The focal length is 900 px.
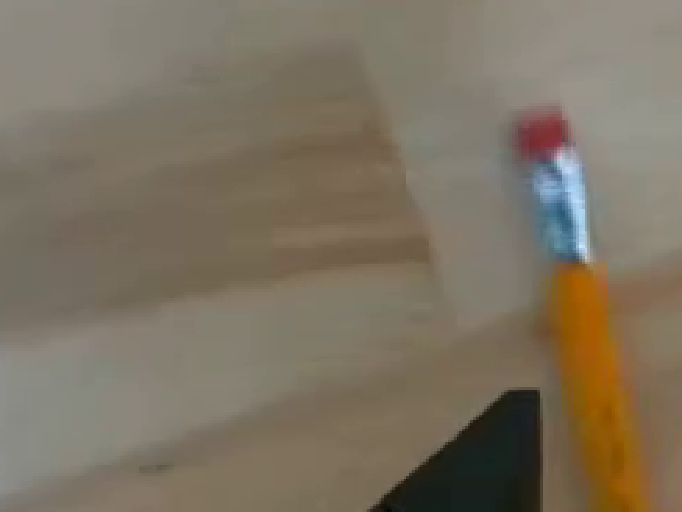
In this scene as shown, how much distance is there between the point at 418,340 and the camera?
12.6cm

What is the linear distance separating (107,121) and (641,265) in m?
0.073

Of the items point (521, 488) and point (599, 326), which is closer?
point (521, 488)

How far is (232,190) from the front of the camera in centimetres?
12.3

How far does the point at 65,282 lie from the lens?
12.7cm

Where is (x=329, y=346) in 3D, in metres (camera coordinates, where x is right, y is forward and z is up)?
(-0.001, 0.126, -0.012)

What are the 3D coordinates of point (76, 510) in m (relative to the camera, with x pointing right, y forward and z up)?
(-0.035, 0.133, -0.035)

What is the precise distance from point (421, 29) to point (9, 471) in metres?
0.081

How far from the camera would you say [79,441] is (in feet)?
0.431

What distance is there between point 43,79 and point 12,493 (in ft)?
0.183

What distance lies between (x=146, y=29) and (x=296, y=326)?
42 millimetres

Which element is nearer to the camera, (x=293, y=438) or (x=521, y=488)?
(x=521, y=488)

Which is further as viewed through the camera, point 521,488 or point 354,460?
point 354,460

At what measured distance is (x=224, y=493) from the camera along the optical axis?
0.432ft

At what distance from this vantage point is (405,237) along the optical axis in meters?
0.123

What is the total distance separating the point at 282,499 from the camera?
0.431 feet

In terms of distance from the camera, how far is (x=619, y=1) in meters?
0.115

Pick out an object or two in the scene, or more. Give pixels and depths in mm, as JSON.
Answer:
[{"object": "red eraser", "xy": [541, 132], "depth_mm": 118}]
